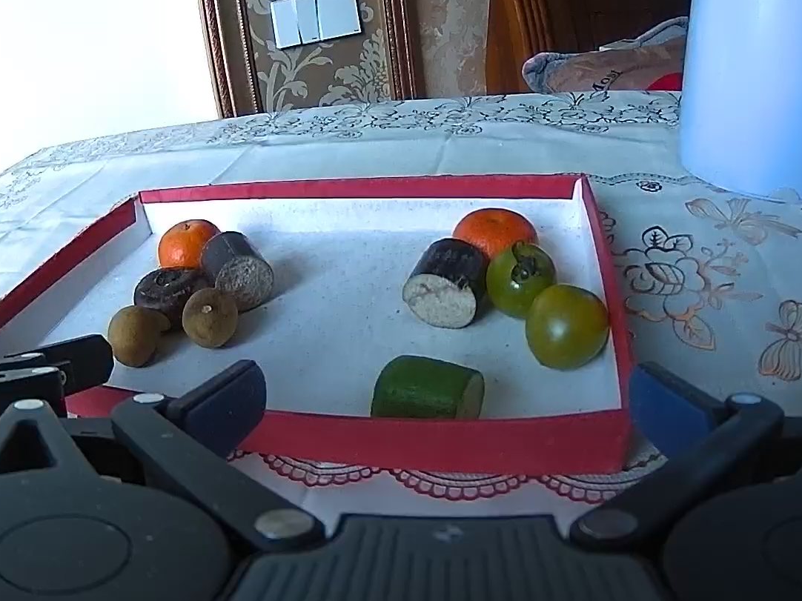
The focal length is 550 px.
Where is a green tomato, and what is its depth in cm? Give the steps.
Location: (568, 318)
Endpoints: (567, 284), (567, 369)
Apparent size = 369 - 284 = 85 px
True size ≈ 3.4 cm
Distance = focal length * true size / apparent size = 550 * 3.4 / 85 = 22.0 cm
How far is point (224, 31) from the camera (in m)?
0.87
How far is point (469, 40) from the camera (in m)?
1.25
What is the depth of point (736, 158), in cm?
35.8
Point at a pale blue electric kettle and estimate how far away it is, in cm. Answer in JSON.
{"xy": [774, 84], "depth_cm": 32.4}
